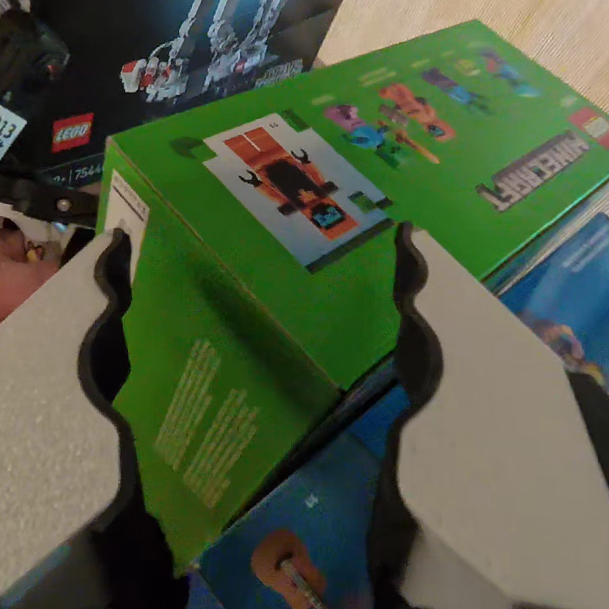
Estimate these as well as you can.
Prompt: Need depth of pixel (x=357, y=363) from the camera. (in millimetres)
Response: 146 mm

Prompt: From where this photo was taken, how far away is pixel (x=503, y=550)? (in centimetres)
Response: 6.9 cm

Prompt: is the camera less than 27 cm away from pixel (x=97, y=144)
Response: no

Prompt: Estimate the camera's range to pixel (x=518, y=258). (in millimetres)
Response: 205 mm

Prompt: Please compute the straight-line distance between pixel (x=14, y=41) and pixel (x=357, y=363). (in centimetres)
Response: 26.4 cm

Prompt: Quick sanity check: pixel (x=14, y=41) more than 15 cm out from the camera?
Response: yes

